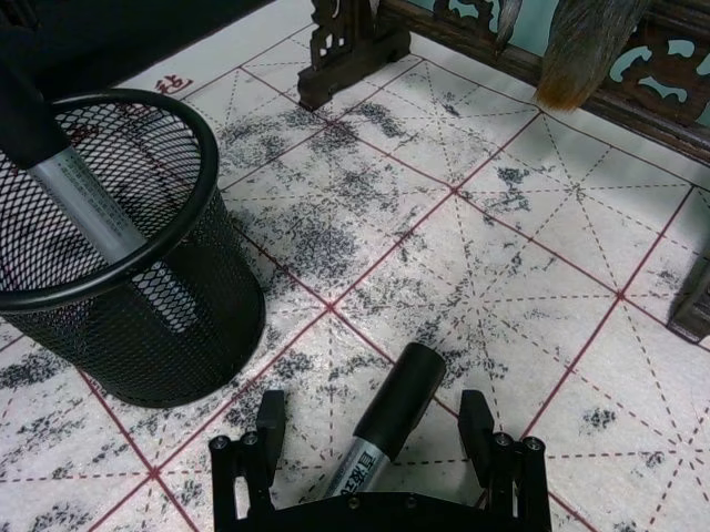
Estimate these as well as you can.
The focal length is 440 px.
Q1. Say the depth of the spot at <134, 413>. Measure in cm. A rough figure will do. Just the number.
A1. 18

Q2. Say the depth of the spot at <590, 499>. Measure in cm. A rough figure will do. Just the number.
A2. 16

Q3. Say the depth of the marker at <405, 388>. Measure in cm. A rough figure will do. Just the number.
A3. 17

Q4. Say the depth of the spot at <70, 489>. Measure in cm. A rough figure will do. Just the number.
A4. 17

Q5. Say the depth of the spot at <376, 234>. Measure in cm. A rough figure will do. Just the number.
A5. 23

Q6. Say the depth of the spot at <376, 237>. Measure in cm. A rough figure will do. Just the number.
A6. 23

